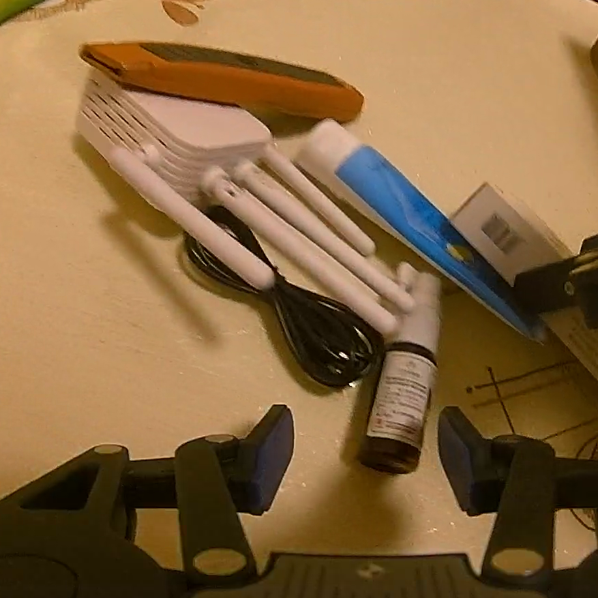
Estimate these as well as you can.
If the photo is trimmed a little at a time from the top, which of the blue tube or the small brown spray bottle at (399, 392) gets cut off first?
the blue tube
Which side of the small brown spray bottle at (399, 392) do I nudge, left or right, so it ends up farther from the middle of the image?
left
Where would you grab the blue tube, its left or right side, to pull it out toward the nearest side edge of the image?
right
